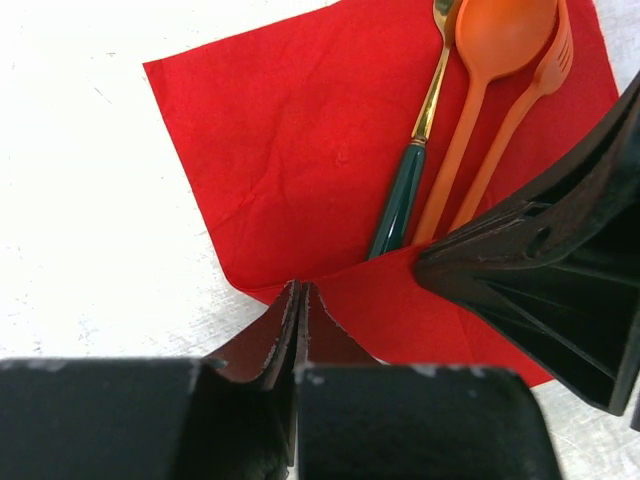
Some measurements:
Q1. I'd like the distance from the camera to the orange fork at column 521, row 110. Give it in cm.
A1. About 17.6 cm.

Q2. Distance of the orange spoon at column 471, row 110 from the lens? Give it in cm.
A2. About 17.4 cm.

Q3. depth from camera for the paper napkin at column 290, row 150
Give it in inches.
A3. About 6.8 in.

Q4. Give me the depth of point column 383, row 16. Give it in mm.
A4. About 172 mm.

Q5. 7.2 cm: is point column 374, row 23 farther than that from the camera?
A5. Yes.

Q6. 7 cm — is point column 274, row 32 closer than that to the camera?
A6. No.

